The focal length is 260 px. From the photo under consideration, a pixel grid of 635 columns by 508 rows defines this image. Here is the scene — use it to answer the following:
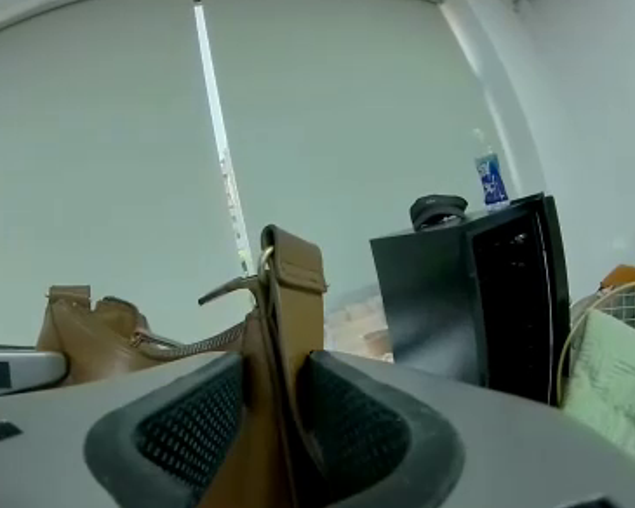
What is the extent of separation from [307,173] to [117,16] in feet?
4.041

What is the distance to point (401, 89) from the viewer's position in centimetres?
120.9

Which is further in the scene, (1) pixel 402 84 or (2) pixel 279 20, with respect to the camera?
(1) pixel 402 84

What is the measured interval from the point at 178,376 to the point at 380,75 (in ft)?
4.930

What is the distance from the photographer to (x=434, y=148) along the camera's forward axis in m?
1.265

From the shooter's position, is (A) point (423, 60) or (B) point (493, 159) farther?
(A) point (423, 60)

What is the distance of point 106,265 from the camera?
78.4 cm

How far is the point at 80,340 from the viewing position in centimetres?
15.8

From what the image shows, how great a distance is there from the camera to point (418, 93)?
4.097 feet

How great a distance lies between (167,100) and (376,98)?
38.42 inches

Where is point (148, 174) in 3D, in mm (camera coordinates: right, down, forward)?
(-634, -289, 829)

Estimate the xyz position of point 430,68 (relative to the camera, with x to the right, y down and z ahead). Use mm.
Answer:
(716, -1078, 1296)

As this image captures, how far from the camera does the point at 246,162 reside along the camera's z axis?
0.946 m

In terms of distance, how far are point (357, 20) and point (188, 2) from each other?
930mm

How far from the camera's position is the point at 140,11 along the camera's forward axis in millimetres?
749

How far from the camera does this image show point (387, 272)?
795 mm

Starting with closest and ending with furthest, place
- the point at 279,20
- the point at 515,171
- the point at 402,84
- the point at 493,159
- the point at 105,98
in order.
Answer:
1. the point at 493,159
2. the point at 105,98
3. the point at 279,20
4. the point at 402,84
5. the point at 515,171

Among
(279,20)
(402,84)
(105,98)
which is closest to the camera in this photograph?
(105,98)

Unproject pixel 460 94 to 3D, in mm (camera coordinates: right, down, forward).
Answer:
(921, -952, 1370)

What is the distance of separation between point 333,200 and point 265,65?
692 millimetres

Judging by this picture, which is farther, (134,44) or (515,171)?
(515,171)

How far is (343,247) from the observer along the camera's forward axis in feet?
3.508

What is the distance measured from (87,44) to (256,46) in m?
0.818
